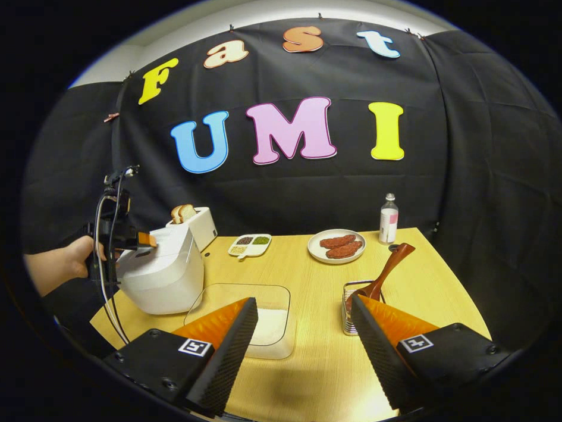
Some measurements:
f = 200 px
**Question:** depth of the point at (150, 149)
Measure in cm.
**Answer:** Around 75.5 cm.

**Question:** From where the camera sits, does the small bottle at (389, 220) lie nearer than the white rice cooker at (164, 273)? Write 1 for yes and 0 for no.
**Answer:** 0

**Question:** checking depth order, the point at (418, 147) or the yellow wooden table at (313, 283) nearer the camera?
**Answer:** The yellow wooden table at (313, 283), I think.

